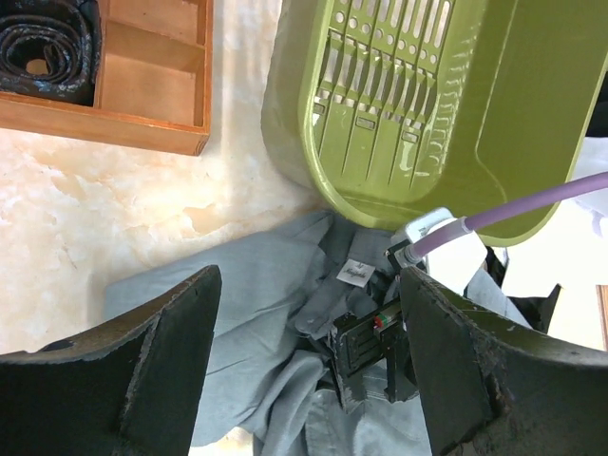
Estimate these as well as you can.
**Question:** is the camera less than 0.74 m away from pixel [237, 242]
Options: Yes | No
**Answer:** Yes

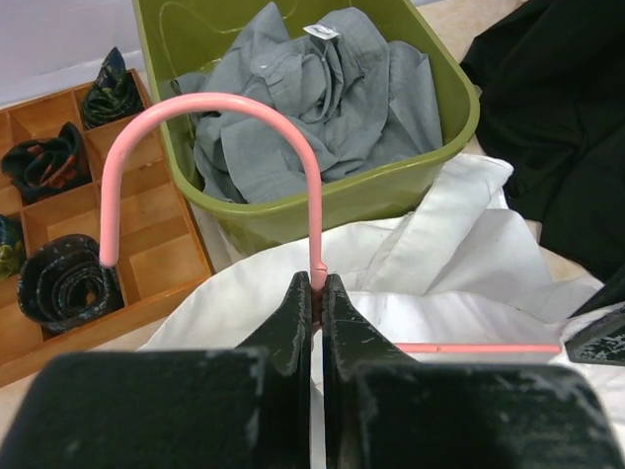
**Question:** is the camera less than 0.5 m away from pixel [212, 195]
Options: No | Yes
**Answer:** Yes

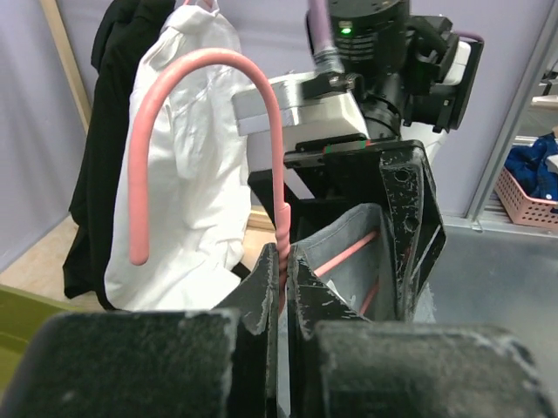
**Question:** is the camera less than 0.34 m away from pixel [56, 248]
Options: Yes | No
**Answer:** No

